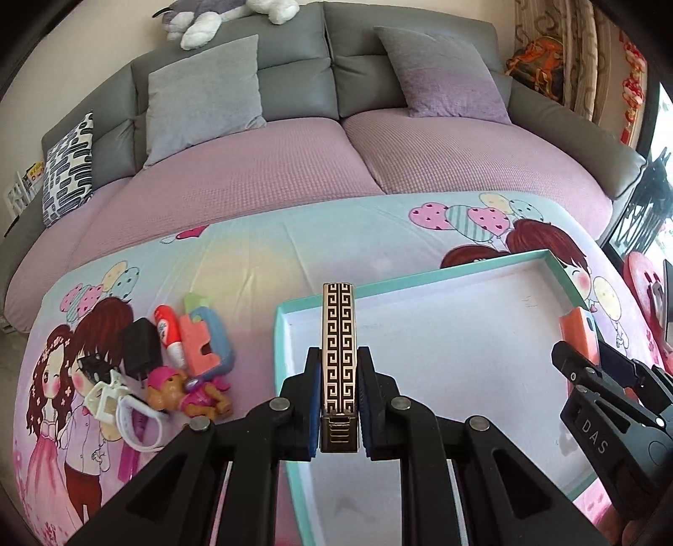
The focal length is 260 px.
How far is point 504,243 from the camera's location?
0.265m

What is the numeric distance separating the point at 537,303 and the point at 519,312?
0.031m

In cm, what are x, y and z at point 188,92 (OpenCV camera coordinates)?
(-43.6, -58.4, 50.3)

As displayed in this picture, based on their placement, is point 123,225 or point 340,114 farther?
point 340,114

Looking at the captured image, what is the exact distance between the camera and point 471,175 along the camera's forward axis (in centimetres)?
39.4

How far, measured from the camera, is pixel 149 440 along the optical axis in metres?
0.161

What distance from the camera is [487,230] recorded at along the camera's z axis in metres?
0.278

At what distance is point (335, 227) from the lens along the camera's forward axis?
30.0 cm

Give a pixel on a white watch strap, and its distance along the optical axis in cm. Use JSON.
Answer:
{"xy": [134, 424], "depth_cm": 16.2}

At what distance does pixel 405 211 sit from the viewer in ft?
1.025

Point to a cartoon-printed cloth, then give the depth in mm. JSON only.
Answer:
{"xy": [252, 268], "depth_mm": 270}

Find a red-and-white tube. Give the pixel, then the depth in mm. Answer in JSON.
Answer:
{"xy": [170, 336], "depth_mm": 207}

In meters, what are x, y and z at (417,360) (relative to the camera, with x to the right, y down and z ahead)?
(0.066, 0.057, 0.194)

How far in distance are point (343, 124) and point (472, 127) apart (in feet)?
1.368

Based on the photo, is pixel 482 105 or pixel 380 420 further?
pixel 482 105

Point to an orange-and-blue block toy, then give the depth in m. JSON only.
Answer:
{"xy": [208, 344], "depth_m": 0.201}

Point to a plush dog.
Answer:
(218,14)

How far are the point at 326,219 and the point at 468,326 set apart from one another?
204 mm

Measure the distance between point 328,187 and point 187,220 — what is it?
24.3cm

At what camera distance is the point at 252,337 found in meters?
0.222

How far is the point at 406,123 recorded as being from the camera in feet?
1.808

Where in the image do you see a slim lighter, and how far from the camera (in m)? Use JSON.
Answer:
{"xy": [338, 356], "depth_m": 0.106}

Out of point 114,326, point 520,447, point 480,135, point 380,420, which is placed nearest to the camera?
point 380,420
